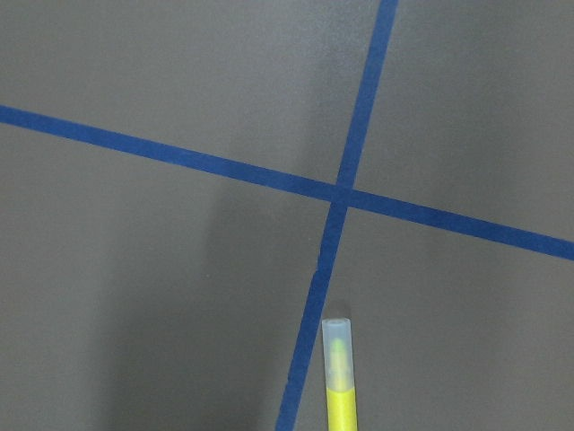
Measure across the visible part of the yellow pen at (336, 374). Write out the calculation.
Physical span ≈ 1.5 cm
Opposite edges: (326, 375), (353, 374)
Apparent span = √((353 − 326)² + (375 − 374)²) = 27 px
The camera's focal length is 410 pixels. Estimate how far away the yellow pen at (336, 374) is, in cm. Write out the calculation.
Depth = focal length × physical span ÷ apparent span = 410 × 1.5 ÷ 27 = 22.8 cm
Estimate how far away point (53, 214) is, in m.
0.237
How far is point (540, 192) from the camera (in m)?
0.227
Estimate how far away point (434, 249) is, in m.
0.229
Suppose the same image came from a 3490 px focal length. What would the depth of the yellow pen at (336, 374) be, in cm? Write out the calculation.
Depth = focal length × physical span ÷ apparent span = 3490 × 1.5 ÷ 27 = 193.9 cm
